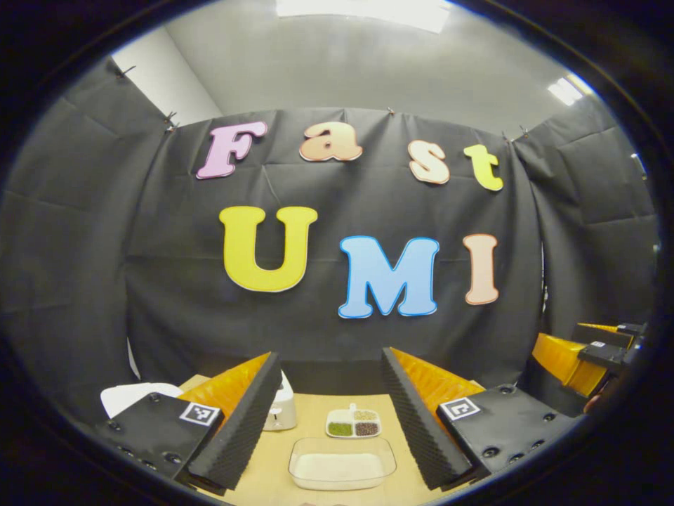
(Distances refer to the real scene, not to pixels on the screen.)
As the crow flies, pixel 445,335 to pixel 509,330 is 28.0 centimeters.
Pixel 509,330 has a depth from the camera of 53.1 centimeters.
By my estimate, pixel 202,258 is 47.0 centimeters from the camera.
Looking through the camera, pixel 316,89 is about 61.9 centimeters away.
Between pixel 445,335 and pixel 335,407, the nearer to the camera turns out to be pixel 335,407.
